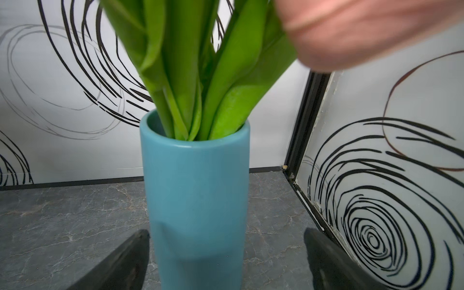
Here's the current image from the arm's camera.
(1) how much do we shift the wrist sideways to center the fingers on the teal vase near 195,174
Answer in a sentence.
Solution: I need to move sideways to line up with the teal vase near 195,174, and the move is 0.018 m to the left.
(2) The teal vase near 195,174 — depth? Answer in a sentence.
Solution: Seen from the camera, the teal vase near 195,174 lies at a depth of 0.088 m.
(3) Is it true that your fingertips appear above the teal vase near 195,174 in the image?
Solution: No.
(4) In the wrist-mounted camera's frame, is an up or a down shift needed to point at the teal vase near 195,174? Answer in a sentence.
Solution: Seen from the hand camera, aiming at the teal vase near 195,174 calls for a shift up.
